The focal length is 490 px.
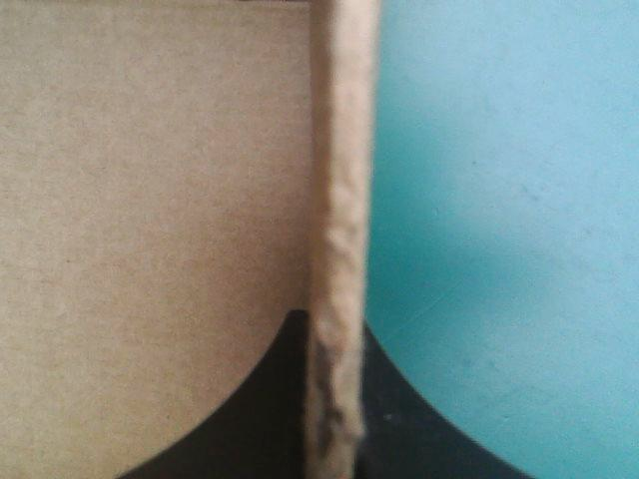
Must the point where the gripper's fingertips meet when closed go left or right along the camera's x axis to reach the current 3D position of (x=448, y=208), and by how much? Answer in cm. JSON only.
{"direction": "right", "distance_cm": 3.6}

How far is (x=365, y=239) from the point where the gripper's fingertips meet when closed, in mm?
37

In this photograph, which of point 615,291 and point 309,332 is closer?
point 309,332

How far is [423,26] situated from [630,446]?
0.446ft

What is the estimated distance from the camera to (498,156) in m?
0.137

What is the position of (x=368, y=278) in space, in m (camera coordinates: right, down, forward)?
(0.015, 0.019, 0.150)

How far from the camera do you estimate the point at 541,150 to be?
0.135 m

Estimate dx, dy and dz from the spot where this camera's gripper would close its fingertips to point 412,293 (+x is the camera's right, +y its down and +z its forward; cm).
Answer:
(2.7, -0.9, 2.6)

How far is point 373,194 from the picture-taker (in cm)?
14.5

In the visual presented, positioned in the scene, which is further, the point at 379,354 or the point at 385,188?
the point at 385,188

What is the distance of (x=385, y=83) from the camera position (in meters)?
0.139

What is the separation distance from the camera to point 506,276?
0.143 metres

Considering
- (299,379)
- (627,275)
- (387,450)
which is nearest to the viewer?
(387,450)

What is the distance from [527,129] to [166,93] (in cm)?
10.1

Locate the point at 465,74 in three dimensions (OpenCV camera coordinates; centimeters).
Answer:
(4.0, -3.9, 13.5)

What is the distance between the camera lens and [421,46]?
136 mm

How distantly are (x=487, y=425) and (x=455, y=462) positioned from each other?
0.101 metres

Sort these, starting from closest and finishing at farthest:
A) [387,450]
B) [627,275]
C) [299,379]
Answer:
[387,450] → [299,379] → [627,275]

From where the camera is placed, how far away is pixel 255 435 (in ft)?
0.227

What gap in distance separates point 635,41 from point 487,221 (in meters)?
0.058

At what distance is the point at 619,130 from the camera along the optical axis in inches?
5.17

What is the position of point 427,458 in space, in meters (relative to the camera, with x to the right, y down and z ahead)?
(0.014, 0.031, 0.064)

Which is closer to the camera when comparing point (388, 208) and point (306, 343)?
point (306, 343)

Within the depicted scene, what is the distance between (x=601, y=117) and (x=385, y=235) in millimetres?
65

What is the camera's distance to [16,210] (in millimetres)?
153

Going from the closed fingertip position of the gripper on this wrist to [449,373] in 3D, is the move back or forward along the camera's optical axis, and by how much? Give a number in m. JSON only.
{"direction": "forward", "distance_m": 0.029}
